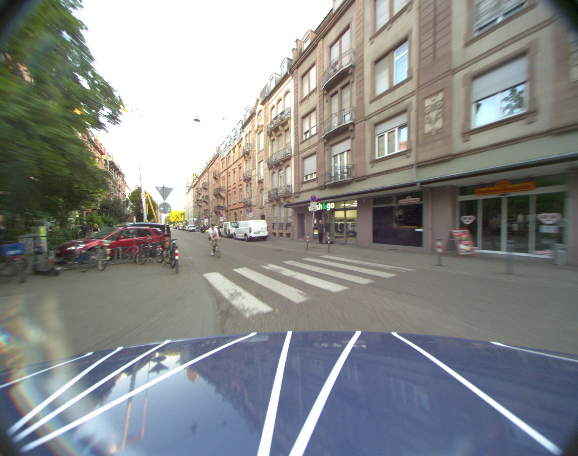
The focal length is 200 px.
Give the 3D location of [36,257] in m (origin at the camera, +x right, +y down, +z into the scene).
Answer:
(-7.74, 0.83, 6.19)

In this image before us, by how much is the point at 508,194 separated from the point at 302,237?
13.2 meters

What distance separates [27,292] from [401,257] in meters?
11.9

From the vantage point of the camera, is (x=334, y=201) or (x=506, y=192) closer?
(x=506, y=192)

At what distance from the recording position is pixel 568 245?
6.07 metres

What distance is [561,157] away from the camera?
617 cm

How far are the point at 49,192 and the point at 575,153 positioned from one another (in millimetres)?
19021

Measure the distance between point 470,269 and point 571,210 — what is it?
10.5 ft

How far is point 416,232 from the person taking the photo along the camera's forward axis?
961cm

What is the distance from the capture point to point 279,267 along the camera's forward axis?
7900 mm

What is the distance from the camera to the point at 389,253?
10184mm

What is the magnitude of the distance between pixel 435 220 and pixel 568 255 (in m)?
3.68

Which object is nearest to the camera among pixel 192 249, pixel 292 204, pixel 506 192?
pixel 506 192

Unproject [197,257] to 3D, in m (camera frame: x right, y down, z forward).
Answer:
(-5.17, 1.50, 11.29)

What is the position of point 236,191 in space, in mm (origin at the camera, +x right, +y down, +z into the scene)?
(-8656, -6265, 32790)

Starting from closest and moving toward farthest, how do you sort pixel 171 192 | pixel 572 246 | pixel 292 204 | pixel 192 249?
pixel 572 246, pixel 171 192, pixel 192 249, pixel 292 204

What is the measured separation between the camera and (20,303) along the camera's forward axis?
4390 millimetres

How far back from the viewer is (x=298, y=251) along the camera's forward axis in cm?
1192

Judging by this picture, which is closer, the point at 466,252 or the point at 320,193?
the point at 466,252

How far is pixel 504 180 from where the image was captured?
7.11 meters

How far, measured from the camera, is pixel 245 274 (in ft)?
22.9

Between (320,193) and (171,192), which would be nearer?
(171,192)

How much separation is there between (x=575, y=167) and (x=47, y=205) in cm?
1769
